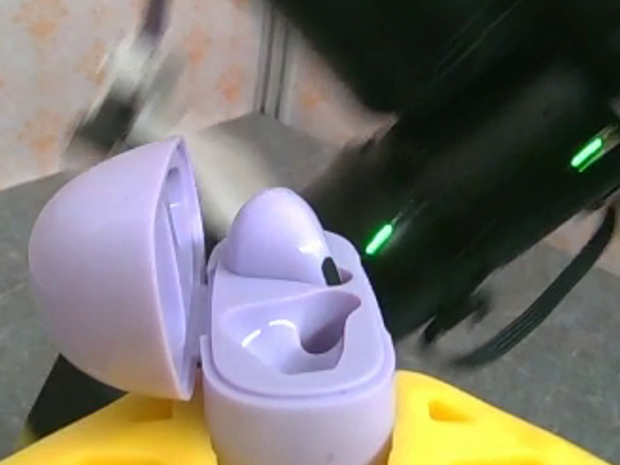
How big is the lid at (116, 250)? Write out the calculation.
Real size ≈ 2.5 cm
Edges: (116, 157), (116, 386)
Size in the image = 386 − 157 = 229 px
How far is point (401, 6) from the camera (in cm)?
17.5
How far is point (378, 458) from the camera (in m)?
0.072
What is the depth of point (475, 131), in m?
0.199
